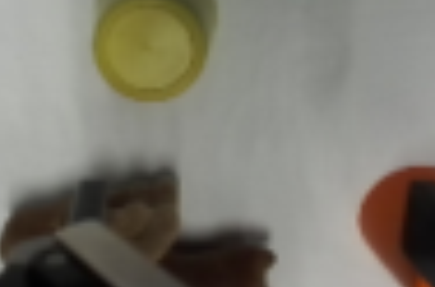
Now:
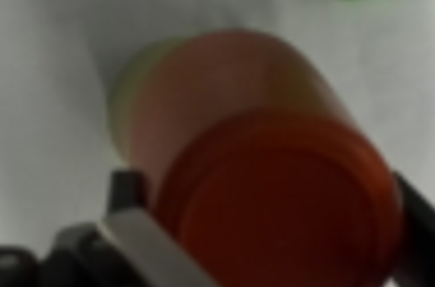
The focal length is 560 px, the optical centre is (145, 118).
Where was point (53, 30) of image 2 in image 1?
out of view
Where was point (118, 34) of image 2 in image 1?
out of view
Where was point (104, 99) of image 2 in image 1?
out of view
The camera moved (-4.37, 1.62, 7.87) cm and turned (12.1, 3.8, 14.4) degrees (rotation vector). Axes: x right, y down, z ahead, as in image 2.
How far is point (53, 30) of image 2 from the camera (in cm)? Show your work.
Same point in image 1: out of view, so can't triangulate
Estimated depth ≈ 27.2 cm
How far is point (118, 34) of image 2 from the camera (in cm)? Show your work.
Same point in image 1: out of view, so can't triangulate
Estimated depth ≈ 27.4 cm
